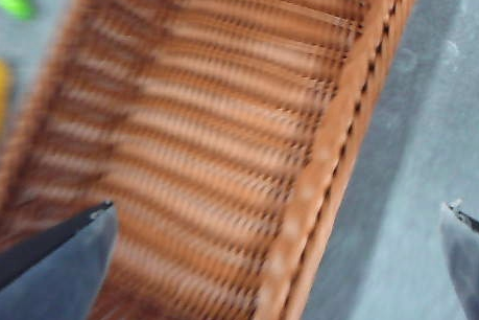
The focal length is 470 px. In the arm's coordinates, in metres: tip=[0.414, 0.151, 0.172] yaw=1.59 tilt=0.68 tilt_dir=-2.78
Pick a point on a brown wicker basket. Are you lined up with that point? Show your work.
Brown wicker basket: pixel (212, 81)
Going straight down, the gripper lands at: (335, 229)
Error right in the picture ≈ -0.088 m
Error up in the picture ≈ 0.096 m
Picture right, in the arm's axes = (cos(yaw), sin(yaw)) = (cos(1.59), sin(1.59)) = (-0.019, 1.000)
Picture up, in the arm's axes = (-sin(yaw), cos(yaw)) = (-1.000, -0.019)
Move = error right × picture right + error up × picture up = -0.088 × (-0.019, 1.000) + 0.096 × (-1.000, -0.019) = (-0.094, -0.090) m
Target = tip + move = (0.414, 0.151) + (-0.094, -0.090) = (0.320, 0.061) m
Length of the move = √((-0.094)² + (-0.090)²) = 0.130 m
Lined up (within 0.02 m)? 0.130 ≥ 0.02, so no
